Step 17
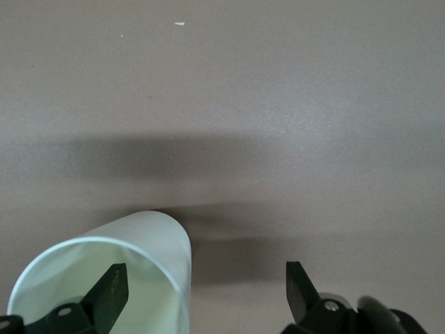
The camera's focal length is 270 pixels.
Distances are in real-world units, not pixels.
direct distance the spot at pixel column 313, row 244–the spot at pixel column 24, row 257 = 21cm
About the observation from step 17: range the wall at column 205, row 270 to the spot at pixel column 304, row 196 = 9cm
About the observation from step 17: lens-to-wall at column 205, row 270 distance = 19cm
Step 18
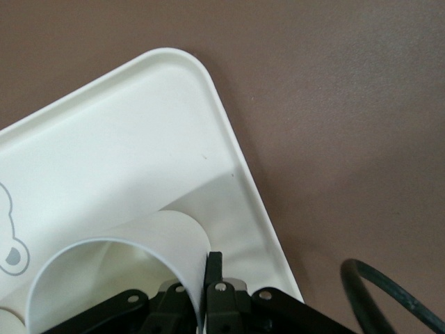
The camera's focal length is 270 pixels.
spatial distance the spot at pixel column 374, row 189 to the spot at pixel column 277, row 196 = 6cm
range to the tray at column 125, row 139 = 19cm
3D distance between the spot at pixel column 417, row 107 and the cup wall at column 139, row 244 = 17cm
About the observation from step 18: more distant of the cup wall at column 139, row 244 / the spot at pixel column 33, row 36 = the spot at pixel column 33, row 36
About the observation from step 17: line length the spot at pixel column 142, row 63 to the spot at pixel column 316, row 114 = 12cm
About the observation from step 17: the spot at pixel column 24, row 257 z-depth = 19cm
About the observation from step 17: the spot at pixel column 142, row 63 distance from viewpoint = 18cm
